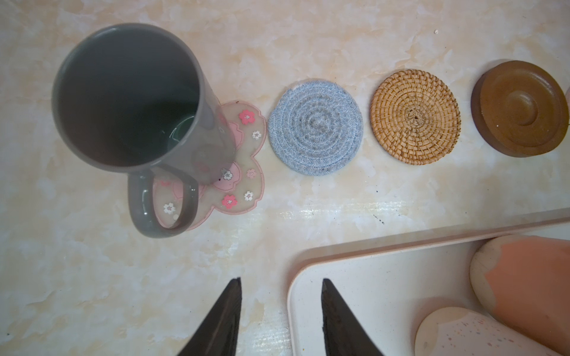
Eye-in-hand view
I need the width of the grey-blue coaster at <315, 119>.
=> Around 108 mm across.
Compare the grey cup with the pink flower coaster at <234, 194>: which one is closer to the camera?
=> The grey cup is closest.
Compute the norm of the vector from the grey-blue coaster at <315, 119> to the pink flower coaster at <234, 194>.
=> About 120 mm.
